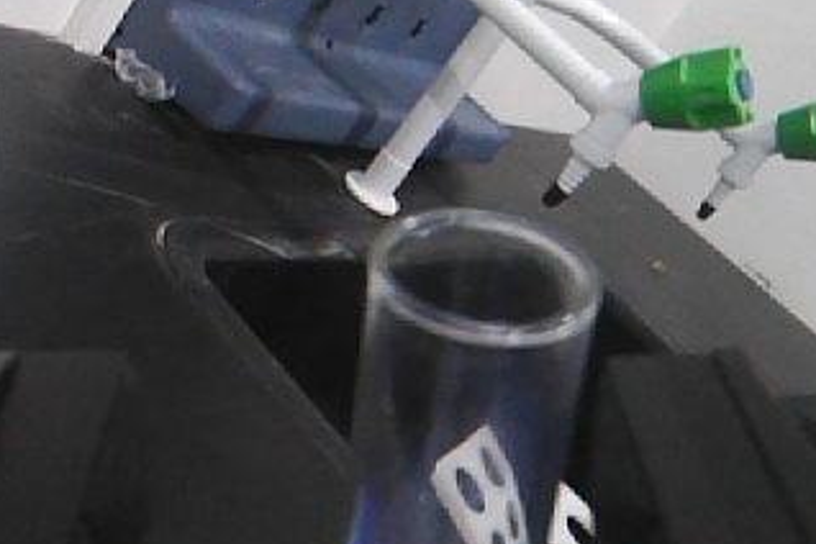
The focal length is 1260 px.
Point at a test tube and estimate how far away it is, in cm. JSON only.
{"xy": [478, 327], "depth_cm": 11.9}
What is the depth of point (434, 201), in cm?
96.6
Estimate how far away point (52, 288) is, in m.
0.556
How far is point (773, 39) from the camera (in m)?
1.421
